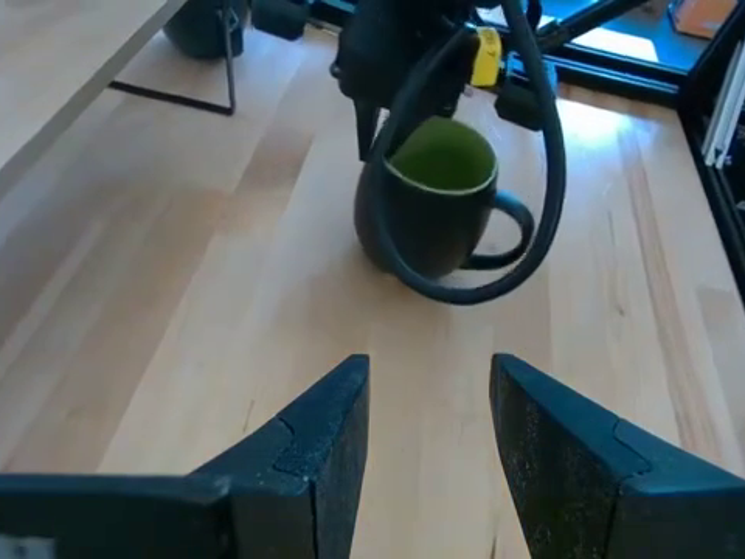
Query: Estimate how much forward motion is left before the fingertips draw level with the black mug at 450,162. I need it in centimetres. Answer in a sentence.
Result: The approach depth from the fingertips to the black mug at 450,162 is about 28.0 centimetres.
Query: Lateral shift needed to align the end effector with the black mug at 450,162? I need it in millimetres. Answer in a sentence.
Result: With respect to the gripper tips, the lateral displacement of the black mug at 450,162 is 39 millimetres right.
